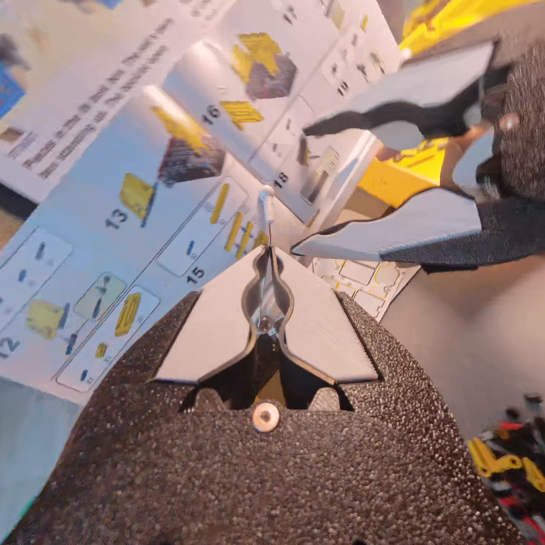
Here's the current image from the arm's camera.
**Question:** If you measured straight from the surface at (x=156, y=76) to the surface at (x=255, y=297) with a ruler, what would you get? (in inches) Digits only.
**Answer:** 5.7

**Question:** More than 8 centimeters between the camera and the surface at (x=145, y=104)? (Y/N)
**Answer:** Y

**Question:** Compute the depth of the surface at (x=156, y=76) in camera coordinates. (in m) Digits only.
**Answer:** 0.134

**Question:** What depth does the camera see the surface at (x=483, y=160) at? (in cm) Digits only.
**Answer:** 9.4

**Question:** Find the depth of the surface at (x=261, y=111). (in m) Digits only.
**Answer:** 0.149

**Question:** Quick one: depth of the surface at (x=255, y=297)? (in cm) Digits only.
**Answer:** 10.2

